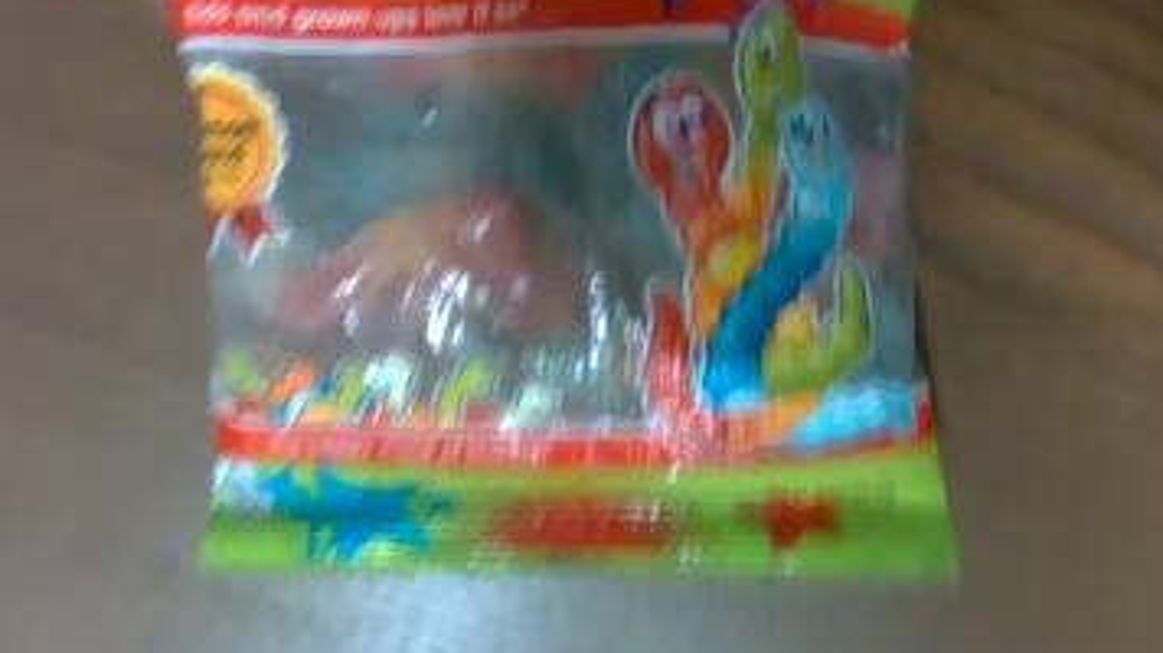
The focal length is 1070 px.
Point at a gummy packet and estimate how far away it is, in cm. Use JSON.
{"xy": [540, 8], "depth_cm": 16.8}
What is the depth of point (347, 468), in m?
0.193
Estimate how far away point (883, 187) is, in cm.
18.6
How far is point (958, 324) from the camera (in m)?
0.211
